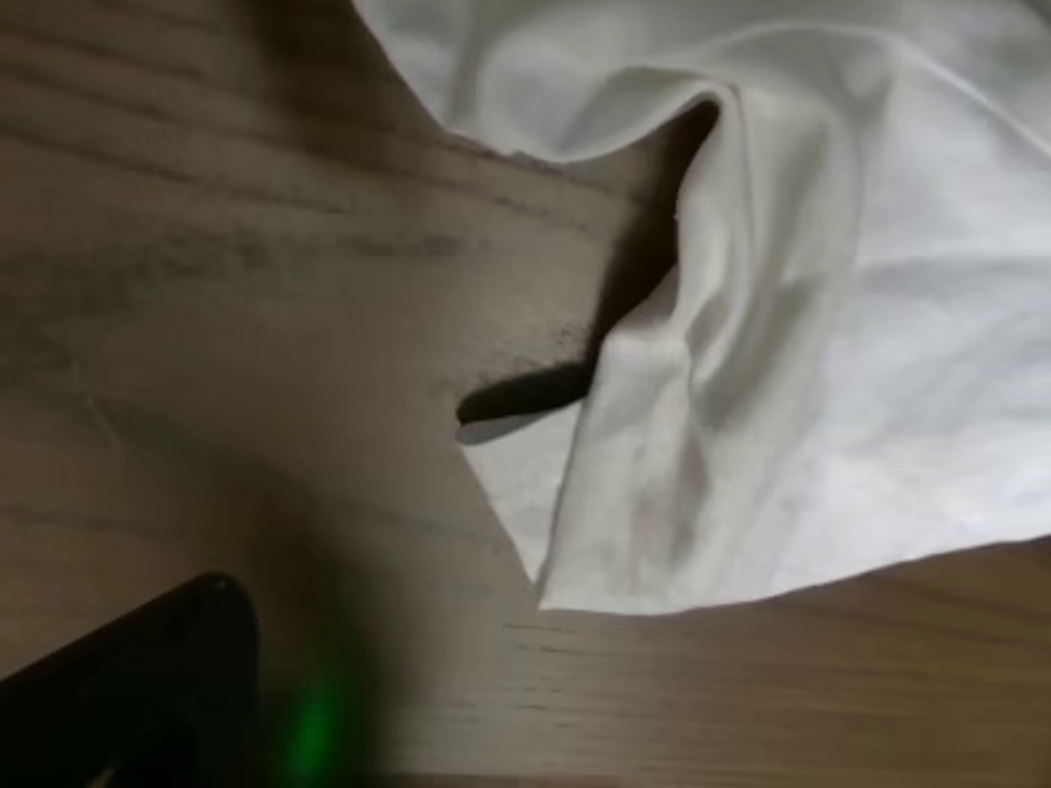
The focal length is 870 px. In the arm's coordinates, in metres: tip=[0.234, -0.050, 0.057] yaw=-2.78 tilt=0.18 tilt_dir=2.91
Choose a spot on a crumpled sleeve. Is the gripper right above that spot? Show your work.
Crumpled sleeve: at (701, 416)
Going straight down, the gripper lands at: (588, 289)
Offset right in the picture: about 0.019 m
Offset up in the picture: about -0.021 m
Picture right, in the arm's axes = (cos(yaw), sin(yaw)) = (cos(-2.78), sin(-2.78)) = (-0.935, -0.354)
Picture up, in the arm's axes = (-sin(yaw), cos(yaw)) = (0.354, -0.935)
Move = offset right * picture right + offset up * picture up = 0.019 * (-0.935, -0.354) + (-0.021) * (0.354, -0.935) = (-0.025, 0.013) m
New position = tip + move = (0.234, -0.050) + (-0.025, 0.013) = (0.209, -0.037) m
Distance to move = sqrt((-0.025)^2 + 0.013^2) = 0.028 m
Lined up (within 0.02 m)? 0.028 >= 0.02, so no
